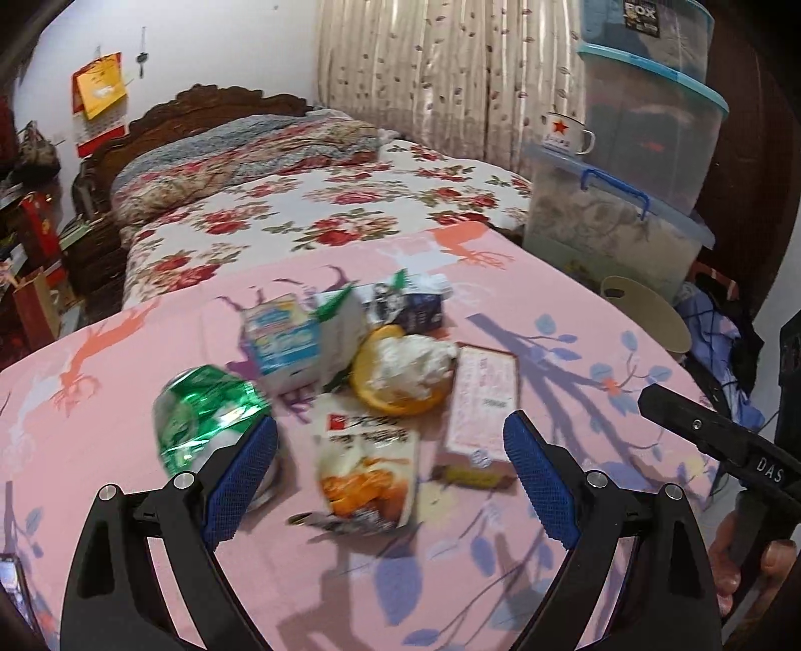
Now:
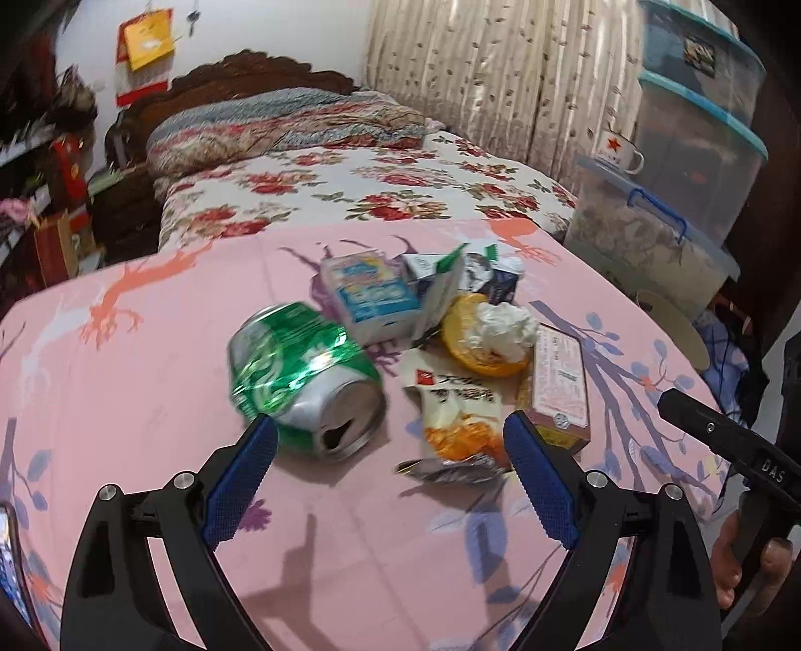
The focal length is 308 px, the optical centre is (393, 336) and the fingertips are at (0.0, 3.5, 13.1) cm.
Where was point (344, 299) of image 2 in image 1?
[255, 352]
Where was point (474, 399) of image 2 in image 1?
[385, 442]
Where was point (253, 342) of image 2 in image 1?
[168, 410]
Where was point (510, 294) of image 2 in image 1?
[437, 316]
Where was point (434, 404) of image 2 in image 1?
[337, 451]
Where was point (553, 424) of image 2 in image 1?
[469, 464]
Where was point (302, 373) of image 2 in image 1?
[214, 432]
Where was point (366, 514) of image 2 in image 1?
[278, 558]
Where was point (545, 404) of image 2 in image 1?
[462, 441]
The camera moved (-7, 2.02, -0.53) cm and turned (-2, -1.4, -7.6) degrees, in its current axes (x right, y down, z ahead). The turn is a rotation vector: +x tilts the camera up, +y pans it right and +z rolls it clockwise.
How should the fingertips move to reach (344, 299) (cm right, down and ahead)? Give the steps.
Match in image 1: (255, 352)
Lens distortion: too large to triangulate
Depth ~ 24.4 cm
Right of the camera = (x - centre x) * depth / focal length = (344 - 393) * 24.4 / 308 = -3.9 cm
Down from the camera = (y - centre y) * depth / focal length = (299 - 336) * 24.4 / 308 = -2.9 cm
Offset = (right, down, depth) - fingertips = (-3.9, -2.9, 24.4) - (0.0, 3.5, 13.1) = (-3.9, -6.4, 11.3) cm
Is that point where the fingertips would close? no
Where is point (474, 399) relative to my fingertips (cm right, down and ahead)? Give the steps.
Match in image 1: (385, 442)
Lens distortion: small
Without the rotation = (385, 442) rotated by (2, 1.4, 7.6) degrees = (379, 429)
Disparity in x = 379 - 474 = -95 px
Pixels from centre = 379 - 393 = -14 px
Depth = (focal length * move right - pixels from centre * move ahead) / disparity = (308 * (-7) - (-14) * (-0.53)) / (-95) = (-2156 - 7.42) / (-95) = -2163.42 / (-95) = 22.8 cm
Right of the camera ~ 6.3 cm
Down from the camera ~ 4.9 cm
Offset = (right, down, depth) - fingertips = (6.3, 4.9, 22.8) - (0.0, 3.5, 13.1) = (6.3, 1.4, 9.7) cm
Is that point where the fingertips would close? no
